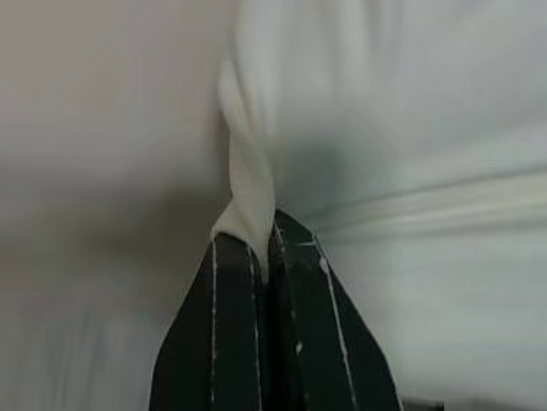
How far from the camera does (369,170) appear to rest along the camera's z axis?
11.7 cm

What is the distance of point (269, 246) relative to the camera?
0.09 meters

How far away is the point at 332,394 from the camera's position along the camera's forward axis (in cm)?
6.8

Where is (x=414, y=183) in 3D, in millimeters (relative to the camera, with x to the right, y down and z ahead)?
(27, -4, 115)

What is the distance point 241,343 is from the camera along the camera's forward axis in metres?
0.07

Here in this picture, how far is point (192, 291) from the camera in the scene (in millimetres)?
81

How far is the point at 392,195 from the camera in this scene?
116 millimetres

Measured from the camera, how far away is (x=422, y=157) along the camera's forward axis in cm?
11.5

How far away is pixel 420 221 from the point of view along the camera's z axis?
11.6cm

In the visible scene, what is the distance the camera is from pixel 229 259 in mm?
85
